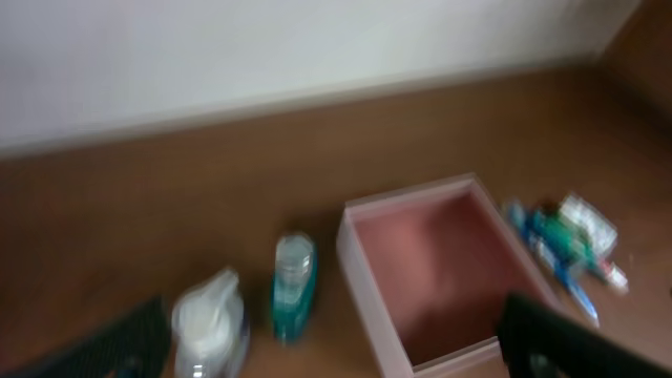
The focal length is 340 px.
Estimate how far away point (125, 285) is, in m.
0.42
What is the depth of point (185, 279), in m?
0.43
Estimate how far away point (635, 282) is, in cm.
50.7
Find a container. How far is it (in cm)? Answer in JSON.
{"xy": [435, 258], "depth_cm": 49.1}
